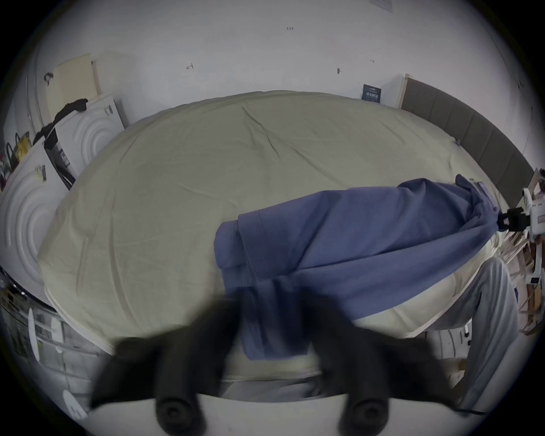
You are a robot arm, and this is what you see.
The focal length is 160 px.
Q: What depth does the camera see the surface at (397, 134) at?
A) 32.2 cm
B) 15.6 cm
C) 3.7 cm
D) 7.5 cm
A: A
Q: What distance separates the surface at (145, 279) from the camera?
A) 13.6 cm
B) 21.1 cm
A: A
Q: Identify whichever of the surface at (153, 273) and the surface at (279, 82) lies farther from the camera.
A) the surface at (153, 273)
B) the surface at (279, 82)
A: B
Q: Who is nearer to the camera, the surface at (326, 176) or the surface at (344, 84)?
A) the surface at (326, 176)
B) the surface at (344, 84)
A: A
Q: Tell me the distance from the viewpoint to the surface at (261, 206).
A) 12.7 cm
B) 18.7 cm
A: B
